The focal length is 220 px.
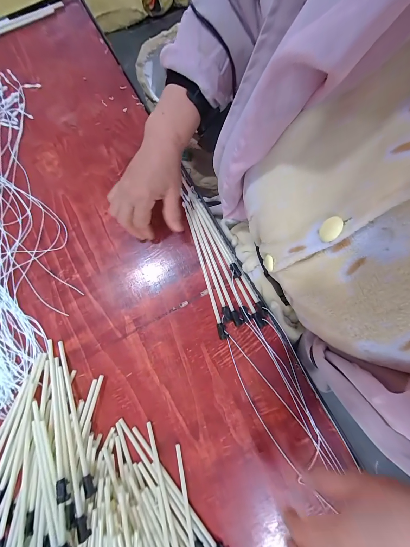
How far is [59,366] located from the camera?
0.332 meters

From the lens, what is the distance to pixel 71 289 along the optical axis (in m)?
0.358

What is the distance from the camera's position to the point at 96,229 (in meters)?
0.379

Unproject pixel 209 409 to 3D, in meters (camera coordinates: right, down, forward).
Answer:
(0.006, 0.197, 0.323)

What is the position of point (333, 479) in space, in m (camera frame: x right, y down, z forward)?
(0.134, 0.215, 0.233)

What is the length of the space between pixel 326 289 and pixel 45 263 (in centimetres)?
41.1

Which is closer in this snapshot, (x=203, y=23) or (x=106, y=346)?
(x=203, y=23)

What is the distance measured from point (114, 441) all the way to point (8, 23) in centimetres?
81.9

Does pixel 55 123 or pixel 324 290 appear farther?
pixel 55 123

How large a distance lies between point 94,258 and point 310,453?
16.95 inches

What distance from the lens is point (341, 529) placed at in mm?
200

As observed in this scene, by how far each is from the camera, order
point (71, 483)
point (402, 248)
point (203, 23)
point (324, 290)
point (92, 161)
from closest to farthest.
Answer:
point (402, 248) < point (324, 290) < point (203, 23) < point (71, 483) < point (92, 161)

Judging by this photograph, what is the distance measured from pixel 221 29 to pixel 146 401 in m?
0.496

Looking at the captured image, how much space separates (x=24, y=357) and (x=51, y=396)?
74mm

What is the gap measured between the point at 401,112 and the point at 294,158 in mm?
76

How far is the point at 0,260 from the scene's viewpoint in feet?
1.201

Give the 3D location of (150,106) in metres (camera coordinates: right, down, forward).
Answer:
(-0.136, -0.414, 0.554)

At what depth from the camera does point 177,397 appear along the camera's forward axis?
1.069 feet

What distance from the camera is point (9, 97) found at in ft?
1.399

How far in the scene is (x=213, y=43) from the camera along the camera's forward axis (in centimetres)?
26.1

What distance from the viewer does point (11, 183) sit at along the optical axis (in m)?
0.389

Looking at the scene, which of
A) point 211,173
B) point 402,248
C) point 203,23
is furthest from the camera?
point 211,173

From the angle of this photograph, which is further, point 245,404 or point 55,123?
point 55,123
